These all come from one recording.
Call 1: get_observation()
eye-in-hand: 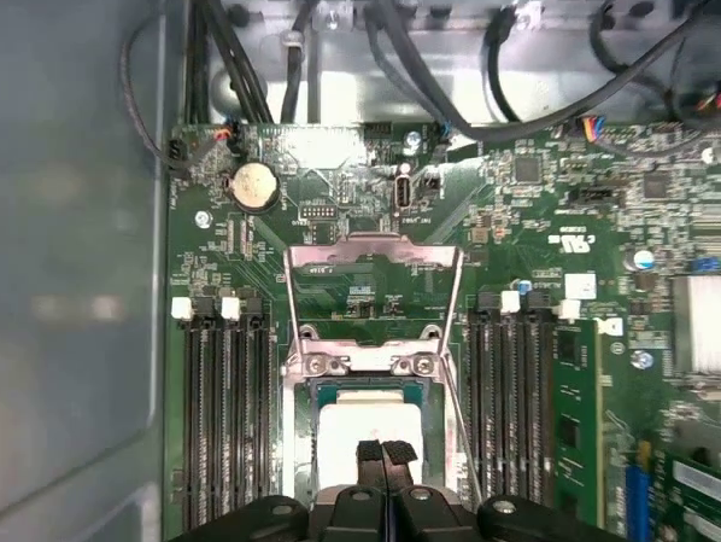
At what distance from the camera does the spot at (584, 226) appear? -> 0.216 metres.
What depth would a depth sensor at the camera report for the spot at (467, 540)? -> 0.088 metres.
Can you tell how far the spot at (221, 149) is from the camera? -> 0.217 metres.
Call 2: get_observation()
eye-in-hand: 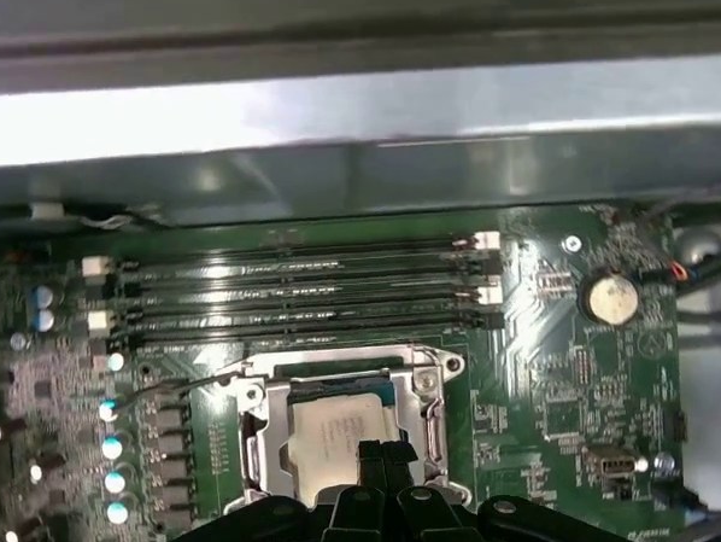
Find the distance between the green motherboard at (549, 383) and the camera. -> 0.199 metres.
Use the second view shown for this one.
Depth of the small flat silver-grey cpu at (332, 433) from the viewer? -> 0.187 metres.
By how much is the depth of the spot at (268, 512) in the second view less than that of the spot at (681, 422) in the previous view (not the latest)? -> 0.081 metres.
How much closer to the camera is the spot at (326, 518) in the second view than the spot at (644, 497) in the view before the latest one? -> 0.090 metres.
